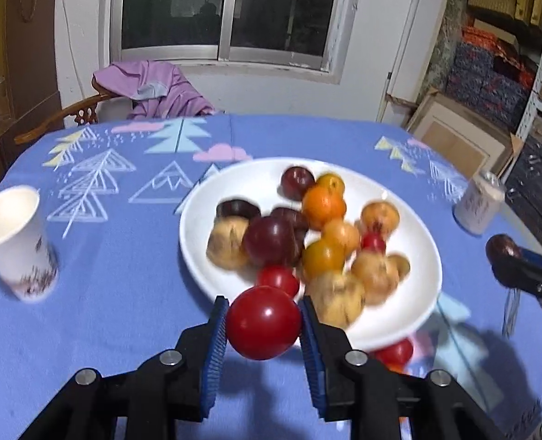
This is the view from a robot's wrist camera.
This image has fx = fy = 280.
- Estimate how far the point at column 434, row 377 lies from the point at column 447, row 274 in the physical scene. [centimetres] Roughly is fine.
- Looks like 29 centimetres.
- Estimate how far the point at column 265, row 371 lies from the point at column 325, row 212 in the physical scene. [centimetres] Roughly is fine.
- Looks like 16 centimetres.
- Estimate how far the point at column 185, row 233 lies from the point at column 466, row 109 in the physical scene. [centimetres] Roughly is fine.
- Looks like 148 centimetres.
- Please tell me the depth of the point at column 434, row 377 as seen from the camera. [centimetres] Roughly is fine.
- About 6 centimetres.
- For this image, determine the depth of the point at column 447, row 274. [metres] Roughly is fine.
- Around 0.29 metres.
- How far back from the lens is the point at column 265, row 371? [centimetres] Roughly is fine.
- It's about 18 centimetres away.
